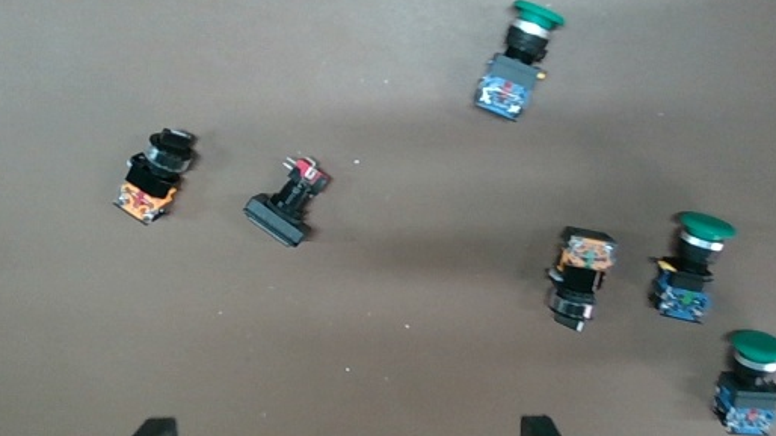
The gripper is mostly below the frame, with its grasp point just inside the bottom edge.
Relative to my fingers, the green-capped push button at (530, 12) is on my right.
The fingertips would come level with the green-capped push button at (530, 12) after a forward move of 10.0 inches.
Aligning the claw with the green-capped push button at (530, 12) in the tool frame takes 4.4 inches to the right and 6.9 inches up.
